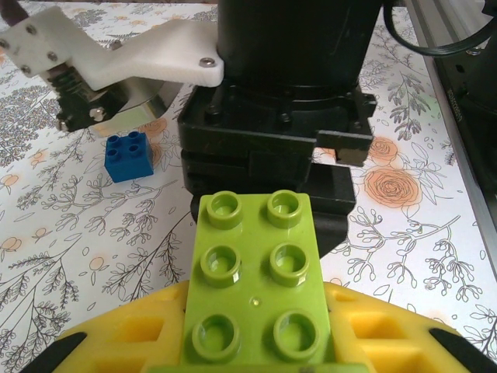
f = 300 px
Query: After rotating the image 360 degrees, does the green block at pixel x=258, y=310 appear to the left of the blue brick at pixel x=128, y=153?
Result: no
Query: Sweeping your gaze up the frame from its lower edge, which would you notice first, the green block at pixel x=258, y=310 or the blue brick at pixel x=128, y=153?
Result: the green block
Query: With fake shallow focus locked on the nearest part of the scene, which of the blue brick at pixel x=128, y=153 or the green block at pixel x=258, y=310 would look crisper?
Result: the green block
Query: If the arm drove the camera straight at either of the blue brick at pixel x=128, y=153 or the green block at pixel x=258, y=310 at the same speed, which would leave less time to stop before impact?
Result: the green block
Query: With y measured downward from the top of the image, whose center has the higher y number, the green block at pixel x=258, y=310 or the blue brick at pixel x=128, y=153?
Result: the green block
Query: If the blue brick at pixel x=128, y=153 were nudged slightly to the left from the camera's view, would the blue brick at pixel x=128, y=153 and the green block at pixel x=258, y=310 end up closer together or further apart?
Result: further apart
